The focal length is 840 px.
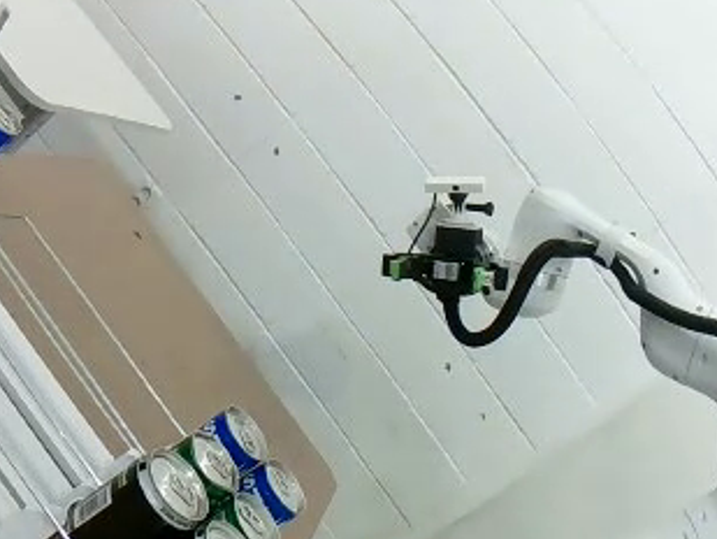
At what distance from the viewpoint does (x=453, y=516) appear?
205.1cm

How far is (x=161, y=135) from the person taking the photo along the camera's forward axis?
6.927 ft

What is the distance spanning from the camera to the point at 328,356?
208.4 cm

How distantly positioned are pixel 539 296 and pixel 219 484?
0.604 meters

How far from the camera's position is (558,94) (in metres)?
1.956

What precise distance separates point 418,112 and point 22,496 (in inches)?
62.89

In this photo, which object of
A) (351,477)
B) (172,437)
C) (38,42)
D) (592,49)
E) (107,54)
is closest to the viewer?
(172,437)

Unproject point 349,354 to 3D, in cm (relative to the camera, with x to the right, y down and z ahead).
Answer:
(-2.2, 20.8, 207.4)

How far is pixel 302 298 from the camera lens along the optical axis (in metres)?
2.084

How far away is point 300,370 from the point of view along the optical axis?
2097 mm

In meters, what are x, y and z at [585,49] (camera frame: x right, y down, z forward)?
(0.549, -0.530, 1.934)

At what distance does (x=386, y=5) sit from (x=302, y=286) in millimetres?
727

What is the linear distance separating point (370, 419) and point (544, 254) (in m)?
1.145

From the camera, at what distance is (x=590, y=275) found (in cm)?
196.3

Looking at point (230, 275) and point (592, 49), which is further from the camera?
point (230, 275)

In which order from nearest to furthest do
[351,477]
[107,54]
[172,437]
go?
[172,437], [107,54], [351,477]

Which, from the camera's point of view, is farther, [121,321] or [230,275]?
[230,275]

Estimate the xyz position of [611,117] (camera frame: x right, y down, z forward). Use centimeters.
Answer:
(60.3, -36.9, 193.2)

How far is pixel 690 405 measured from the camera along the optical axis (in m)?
1.925

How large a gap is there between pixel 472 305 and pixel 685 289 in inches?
40.41

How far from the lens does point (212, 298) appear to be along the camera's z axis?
6.973ft

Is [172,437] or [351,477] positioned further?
[351,477]

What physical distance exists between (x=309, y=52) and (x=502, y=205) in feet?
1.960
